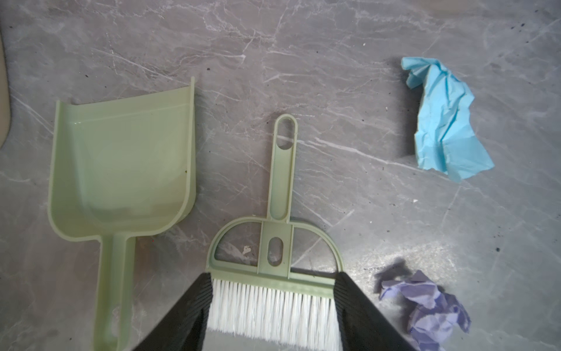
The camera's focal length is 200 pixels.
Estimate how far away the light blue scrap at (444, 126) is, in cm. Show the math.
Physical size ≈ 8.1 cm
Edge pixels: (424, 58), (460, 180)
Apparent size = √((460 − 424)² + (180 − 58)²) = 127 px
Distance from the camera = focal length × physical size / apparent size = 200 × 8.1 / 127 = 12.8 cm
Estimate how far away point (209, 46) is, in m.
0.174
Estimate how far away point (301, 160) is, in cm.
16.1
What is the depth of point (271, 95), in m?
0.166
